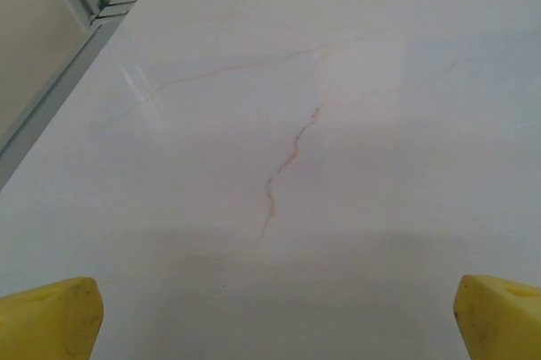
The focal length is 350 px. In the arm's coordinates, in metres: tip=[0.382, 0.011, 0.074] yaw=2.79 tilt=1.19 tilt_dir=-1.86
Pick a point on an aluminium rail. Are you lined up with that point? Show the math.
Aluminium rail: at (46, 102)
Spot straight below the gripper: (301, 353)
Error right in the picture ≈ -0.229 m
Error up in the picture ≈ 0.226 m
Picture right, in the arm's axes = (cos(yaw), sin(yaw)) = (cos(2.79), sin(2.79)) = (-0.939, 0.344)
Picture up, in the arm's axes = (-sin(yaw), cos(yaw)) = (-0.344, -0.939)
Move = error right × picture right + error up × picture up = -0.229 × (-0.939, 0.344) + 0.226 × (-0.344, -0.939) = (0.137, -0.291) m
Goal = tip + move = (0.382, 0.011) + (0.137, -0.291) = (0.519, -0.280) m
Distance to move = √(0.137² + (-0.291)²) = 0.322 m
Lined up (within 0.02 m)? 0.322 ≥ 0.02, so no
